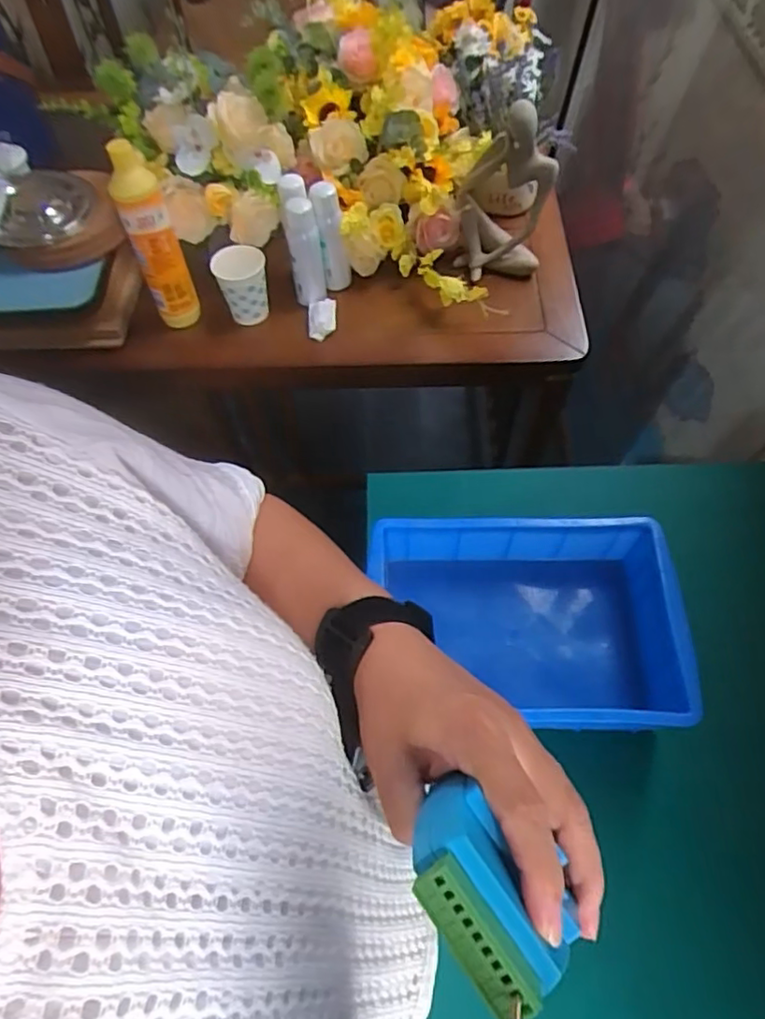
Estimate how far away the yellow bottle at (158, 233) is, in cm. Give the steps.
Opposite edges: (114, 138), (190, 326)
Real span: about 27.2 cm
Span in pixels = sqrt((190 - 114)^2 + (326 - 138)^2) = 203 px
Focal length: about 620 px
Depth = focal length * real span / span in pixels = 620 * 27.2 / 203 = 83.1 cm
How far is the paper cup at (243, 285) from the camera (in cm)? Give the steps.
Opposite edges: (239, 244), (239, 325)
Real span: about 11.5 cm
Span in pixels = 325 - 244 = 81 px
Depth = focal length * real span / span in pixels = 620 * 11.5 / 81 = 88.0 cm
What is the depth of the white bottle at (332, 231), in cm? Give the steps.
Opposite edges: (320, 181), (342, 291)
Real span: about 15.7 cm
Span in pixels = sqrt((342 - 320)^2 + (291 - 181)^2) = 112 px
Depth = focal length * real span / span in pixels = 620 * 15.7 / 112 = 86.9 cm
